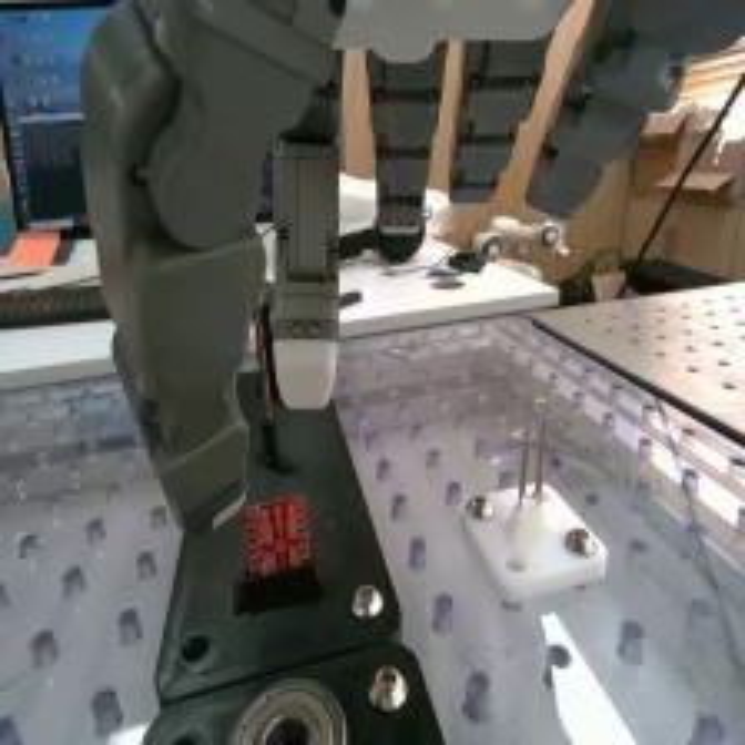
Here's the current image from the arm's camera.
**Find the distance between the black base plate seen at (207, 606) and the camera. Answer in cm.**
13.6 centimeters

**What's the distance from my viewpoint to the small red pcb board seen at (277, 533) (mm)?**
139 millimeters

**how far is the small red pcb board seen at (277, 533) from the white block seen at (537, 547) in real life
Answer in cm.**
8.4 centimeters

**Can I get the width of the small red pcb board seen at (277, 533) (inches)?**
0.7 inches

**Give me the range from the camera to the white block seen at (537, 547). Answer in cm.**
15.1 centimeters

